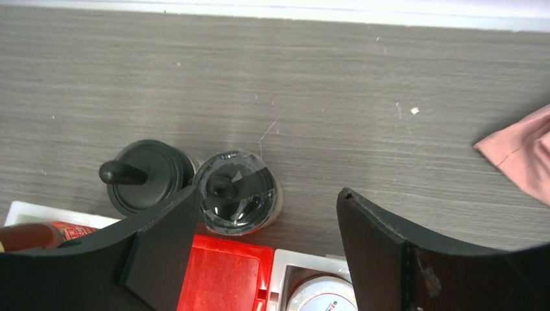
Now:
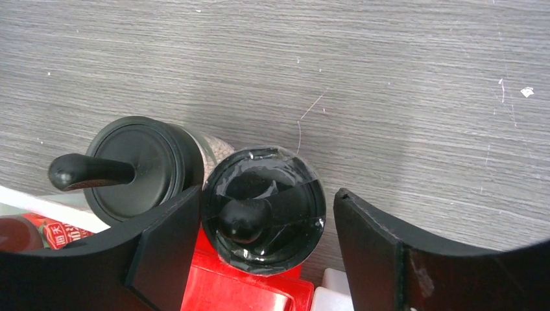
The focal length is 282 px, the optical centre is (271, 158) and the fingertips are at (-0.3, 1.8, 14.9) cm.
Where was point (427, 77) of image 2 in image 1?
[348, 104]
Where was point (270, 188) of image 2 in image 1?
[236, 175]
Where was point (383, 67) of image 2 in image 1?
[318, 98]
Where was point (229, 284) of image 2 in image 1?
[213, 257]
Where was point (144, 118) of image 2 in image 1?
[151, 139]
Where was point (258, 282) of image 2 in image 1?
[234, 250]
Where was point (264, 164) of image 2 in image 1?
[231, 161]
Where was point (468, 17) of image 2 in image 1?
[371, 62]
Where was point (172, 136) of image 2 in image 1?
[172, 150]
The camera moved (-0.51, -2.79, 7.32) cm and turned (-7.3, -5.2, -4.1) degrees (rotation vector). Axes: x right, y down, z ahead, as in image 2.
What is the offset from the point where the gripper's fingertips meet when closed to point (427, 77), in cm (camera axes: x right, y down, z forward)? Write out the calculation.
In image 1: (348, 104)
Lens distortion: small
With the camera's turn undone = (348, 104) rotated by (7.3, 5.2, 4.1) degrees = (385, 70)
Parallax in x = 385 − 427 = -42 px
Pixels from centre = 385 − 271 = 114 px
Depth = (focal length × move right − pixels from centre × move ahead) / parallax = (282 × (-0.51) − 114 × 7.32) / (-42) = (-143.82 − 834.48) / (-42) = -978.3 / (-42) = 23.3 cm
Right of the camera ≈ 13.1 cm
Down from the camera ≈ -6.8 cm
Offset = (right, down, depth) − fingertips = (13.1, -6.8, 23.3) − (-0.3, 1.8, 14.9) = (13.4, -8.6, 8.4) cm
If I closed now, would that point be between the fingertips? no
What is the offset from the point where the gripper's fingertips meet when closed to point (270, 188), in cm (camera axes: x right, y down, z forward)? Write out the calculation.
In image 1: (236, 175)
Lens distortion: small
With the camera's turn undone = (236, 175) rotated by (7.3, 5.2, 4.1) degrees = (262, 137)
Parallax in y = 137 − 188 = -51 px
Pixels from centre = 137 − 158 = -21 px
Depth = (focal length × move down − pixels from centre × move ahead) / parallax = (282 × (-2.79) − (-21) × 7.32) / (-51) = (-786.78 − (-153.72)) / (-51) = -633.06 / (-51) = 12.4 cm
Right of the camera = (x − centre x) × depth / focal length = (270 − 271) × 12.4 / 282 = 0.0 cm
Down from the camera = (y − centre y) × depth / focal length = (188 − 158) × 12.4 / 282 = 1.3 cm
Offset = (right, down, depth) − fingertips = (0.0, 1.3, 12.4) − (-0.3, 1.8, 14.9) = (0.3, -0.5, -2.5) cm
If I closed now, would that point be between the fingertips? no
